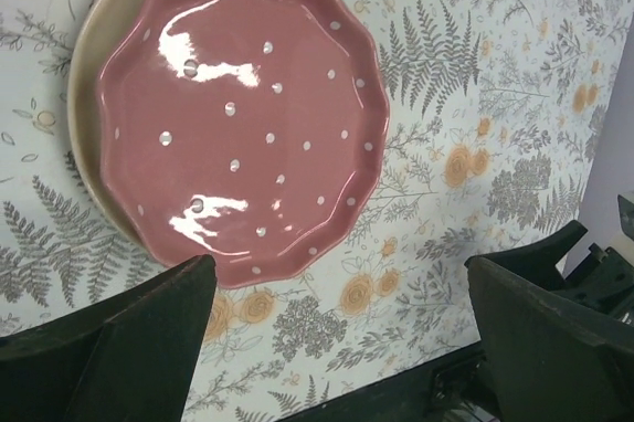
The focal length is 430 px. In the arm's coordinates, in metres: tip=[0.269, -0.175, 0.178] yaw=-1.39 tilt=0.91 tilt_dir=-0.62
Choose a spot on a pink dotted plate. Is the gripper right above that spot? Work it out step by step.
Pink dotted plate: pixel (244, 103)
Where the gripper would land: (177, 192)
Error right in the image: about 0.044 m
Error up in the image: about 0.049 m
Image right, in the arm's axes = (cos(yaw), sin(yaw)) = (cos(-1.39), sin(-1.39)) = (0.180, -0.984)
Image up, in the arm's axes = (-sin(yaw), cos(yaw)) = (0.984, 0.180)
Move = error right * image right + error up * image up = 0.044 * (0.180, -0.984) + 0.049 * (0.984, 0.180) = (0.056, -0.034) m
Goal = tip + move = (0.269, -0.175) + (0.056, -0.034) = (0.325, -0.209) m
Length of the move = sqrt(0.056^2 + (-0.034)^2) = 0.066 m
Lined up (within 0.02 m)? 0.066 >= 0.02, so no
